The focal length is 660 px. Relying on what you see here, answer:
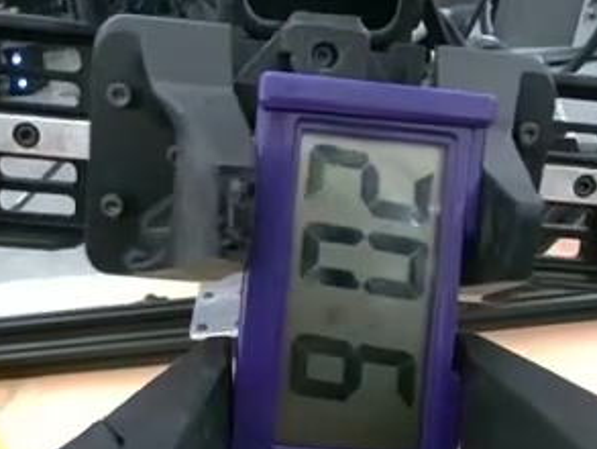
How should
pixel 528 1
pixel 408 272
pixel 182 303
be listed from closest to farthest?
pixel 408 272 → pixel 182 303 → pixel 528 1

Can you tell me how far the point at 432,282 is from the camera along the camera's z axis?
10.1 centimetres

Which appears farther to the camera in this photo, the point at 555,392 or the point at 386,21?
the point at 386,21

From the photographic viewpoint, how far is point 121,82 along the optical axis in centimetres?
14.0

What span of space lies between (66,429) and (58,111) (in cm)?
36.2

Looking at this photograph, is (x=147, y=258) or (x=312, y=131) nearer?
(x=312, y=131)

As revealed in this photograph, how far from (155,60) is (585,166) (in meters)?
0.11

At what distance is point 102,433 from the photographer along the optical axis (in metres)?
0.07

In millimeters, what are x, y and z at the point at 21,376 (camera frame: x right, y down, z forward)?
(-226, 124, 525)

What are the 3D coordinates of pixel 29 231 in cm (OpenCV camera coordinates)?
(-6.9, 0.2, 16.8)

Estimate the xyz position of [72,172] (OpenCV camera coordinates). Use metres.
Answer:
(-0.057, -0.013, 0.165)

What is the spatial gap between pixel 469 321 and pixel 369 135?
0.45 meters

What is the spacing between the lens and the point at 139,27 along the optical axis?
14.0 cm

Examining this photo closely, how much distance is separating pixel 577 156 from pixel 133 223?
0.11m

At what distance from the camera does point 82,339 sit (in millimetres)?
540

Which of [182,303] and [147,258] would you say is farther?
[182,303]

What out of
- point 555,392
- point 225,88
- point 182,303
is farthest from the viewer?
point 182,303

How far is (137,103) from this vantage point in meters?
0.14

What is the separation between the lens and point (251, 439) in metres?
0.10

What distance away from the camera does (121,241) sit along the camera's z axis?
14.6cm

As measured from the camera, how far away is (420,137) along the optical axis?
0.10 m

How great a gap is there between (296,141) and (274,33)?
8.3 centimetres

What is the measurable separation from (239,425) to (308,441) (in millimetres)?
11
